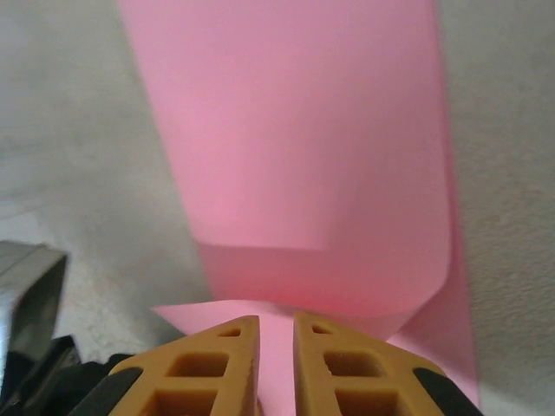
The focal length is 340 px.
### Which of the spot at pixel (158,132) and the spot at pixel (284,210) is the camera farther from?
spot at pixel (158,132)

### Quick one: depth of the spot at pixel (387,124), in centimetres?
7.7

### How far from the camera would you say the spot at pixel (435,219) is, in centimetres?
7.6

### From where the camera sits, does the spot at pixel (506,136) lie nearer than the spot at pixel (221,69)? True or false?
true

### What's the z-distance of the spot at pixel (548,207) from the camera, in centimetres?
6.3

### Straight-line distance, the spot at pixel (221,69) to the spot at pixel (158,132), in centimetres?
4.6

### How far would I have to move to get from the spot at pixel (506,136) to the spot at pixel (387,124) in a straight line, in centimetres?
2.3

